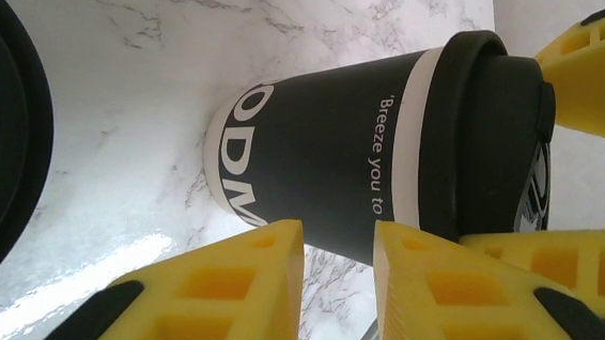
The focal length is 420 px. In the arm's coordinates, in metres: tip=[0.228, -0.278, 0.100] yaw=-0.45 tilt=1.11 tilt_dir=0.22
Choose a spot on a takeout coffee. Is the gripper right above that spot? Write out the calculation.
Takeout coffee: at (339, 157)
Where the gripper would land: (120, 204)
Offset right in the image ≈ 0.024 m
Offset up in the image ≈ 0.018 m
Image right, in the arm's axes = (cos(yaw), sin(yaw)) = (cos(-0.45), sin(-0.45)) = (0.900, -0.435)
Image up, in the arm's axes = (-sin(yaw), cos(yaw)) = (0.435, 0.900)
Move = offset right * image right + offset up * image up = 0.024 * (0.900, -0.435) + 0.018 * (0.435, 0.900) = (0.029, 0.006) m
Target = tip + move = (0.228, -0.278) + (0.029, 0.006) = (0.257, -0.272) m
Length of the move = sqrt(0.029^2 + 0.006^2) = 0.030 m
Lined up (within 0.02 m)? 0.030 >= 0.02, so no
